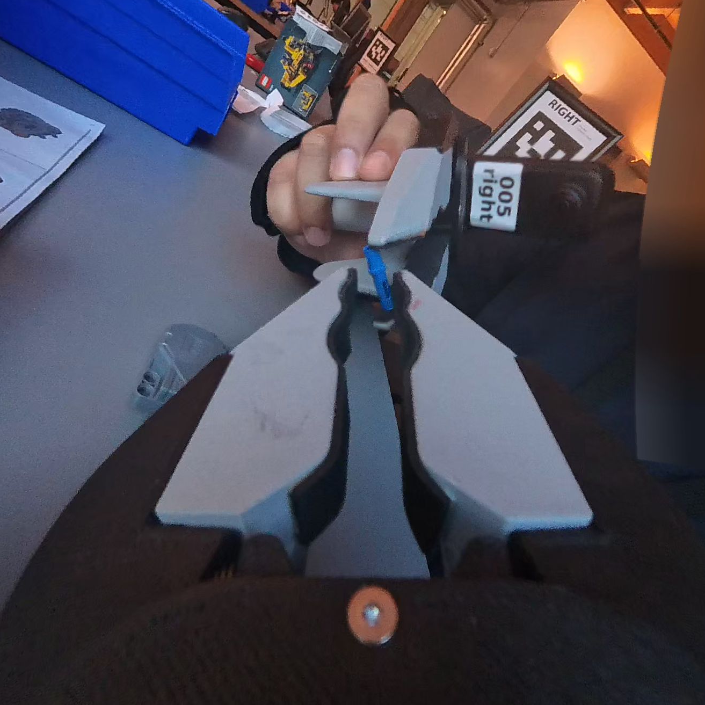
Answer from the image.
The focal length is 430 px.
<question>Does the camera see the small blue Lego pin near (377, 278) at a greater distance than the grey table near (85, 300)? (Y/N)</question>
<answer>N.</answer>
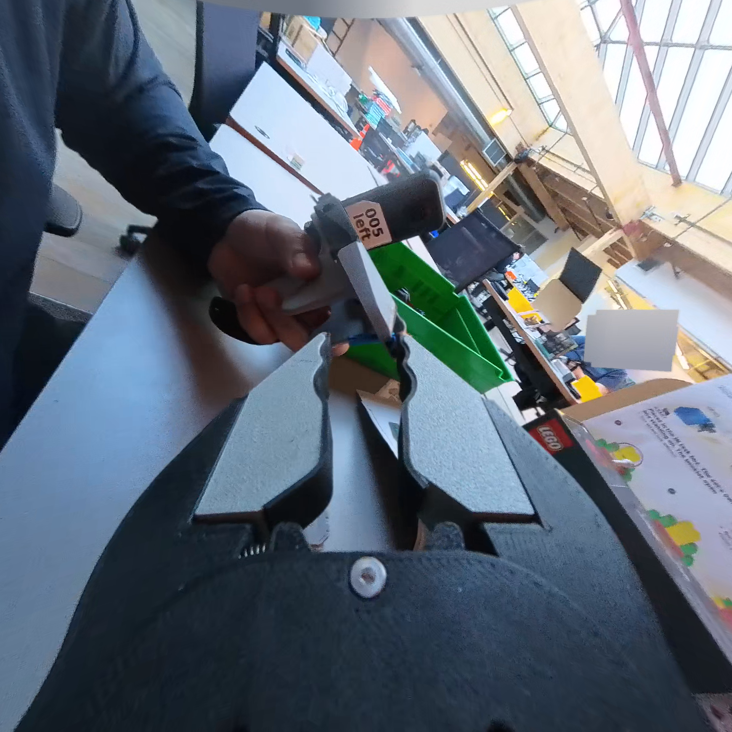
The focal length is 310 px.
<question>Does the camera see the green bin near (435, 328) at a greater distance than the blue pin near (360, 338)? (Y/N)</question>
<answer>Y.</answer>
